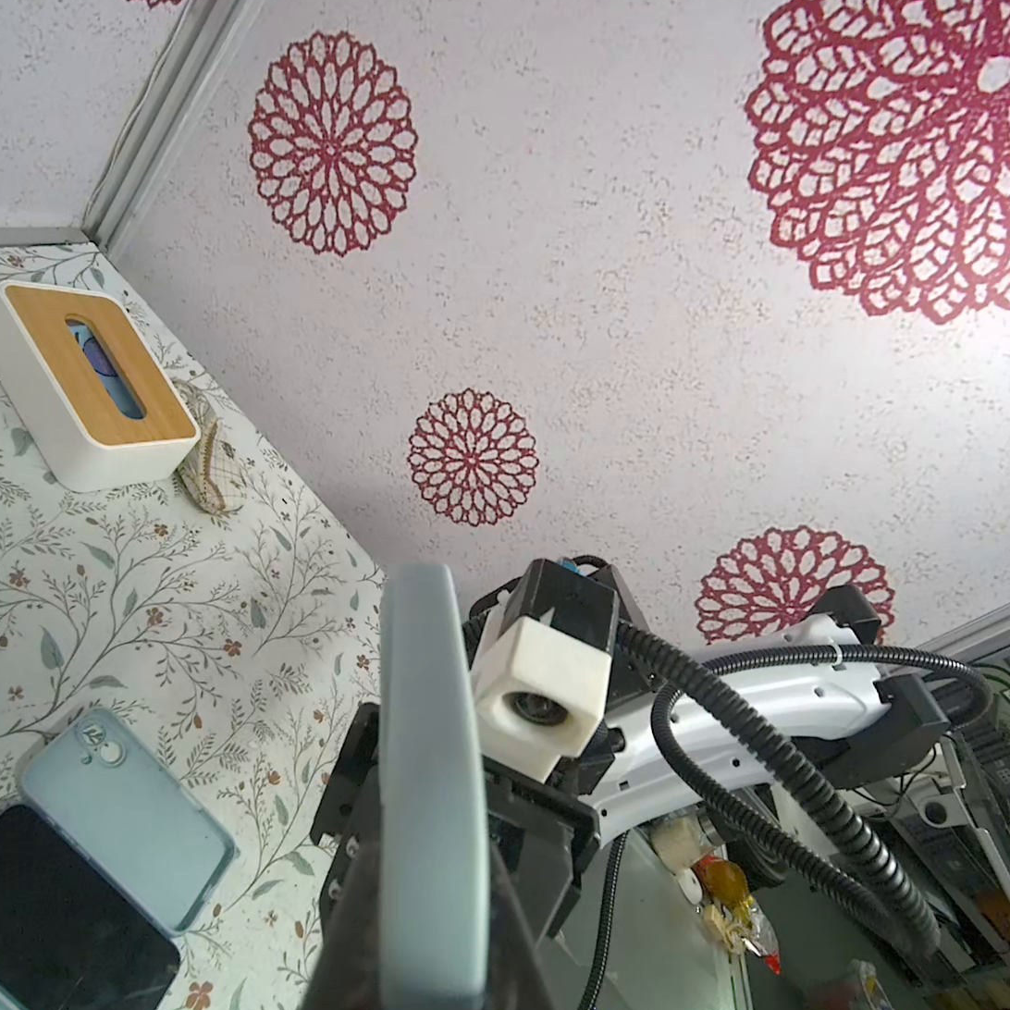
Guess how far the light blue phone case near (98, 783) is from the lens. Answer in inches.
17.1 inches, roughly.
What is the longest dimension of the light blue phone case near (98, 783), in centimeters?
It measures roughly 14.9 centimeters.
